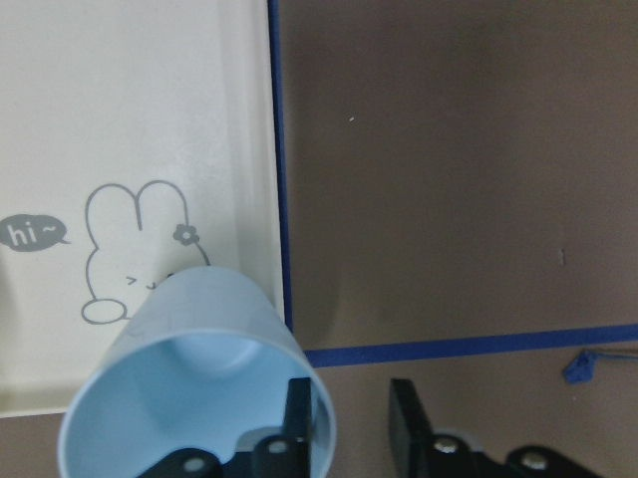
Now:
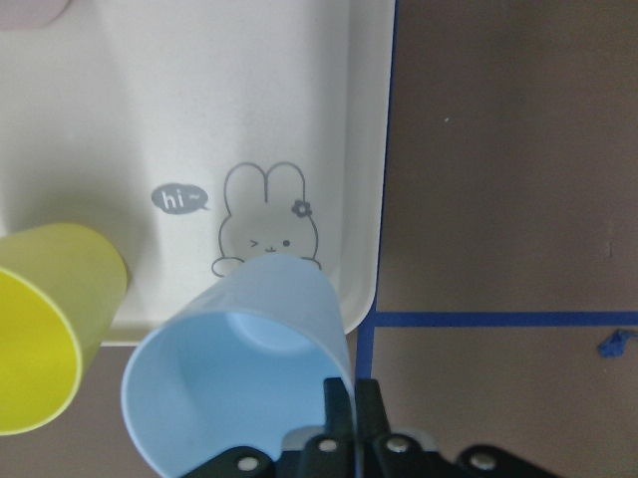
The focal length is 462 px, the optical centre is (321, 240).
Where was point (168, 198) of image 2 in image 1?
[17, 233]
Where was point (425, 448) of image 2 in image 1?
on the gripper
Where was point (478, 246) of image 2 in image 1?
[407, 264]
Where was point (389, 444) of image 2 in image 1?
on the gripper
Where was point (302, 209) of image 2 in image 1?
[186, 235]
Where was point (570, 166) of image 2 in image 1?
[505, 163]
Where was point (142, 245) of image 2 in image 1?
out of view
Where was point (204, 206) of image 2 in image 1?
[63, 239]
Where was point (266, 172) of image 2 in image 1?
[136, 194]
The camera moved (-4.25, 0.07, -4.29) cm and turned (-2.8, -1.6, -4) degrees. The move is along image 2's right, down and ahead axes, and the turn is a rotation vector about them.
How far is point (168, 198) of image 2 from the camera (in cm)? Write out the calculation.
Same point in image 1: (17, 233)
Lens distortion: small
With the camera's turn undone = (17, 233) rotated by (2.8, 1.6, 4) degrees = (36, 190)
Disparity in x = 36 - 168 = -132 px
Pixels from centre = 36 - 321 = -285 px
Depth = (focal length · move right - pixels from centre · move ahead) / disparity = (462 · (-4.25) - (-285) · (-4.29)) / (-132) = (-1963.5 - 1222.65) / (-132) = -3186.15 / (-132) = 24.1 cm
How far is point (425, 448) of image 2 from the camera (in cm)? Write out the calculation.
Same point in image 1: it moves with the camera, so can't triangulate
Depth by eye ≈ 11.6 cm
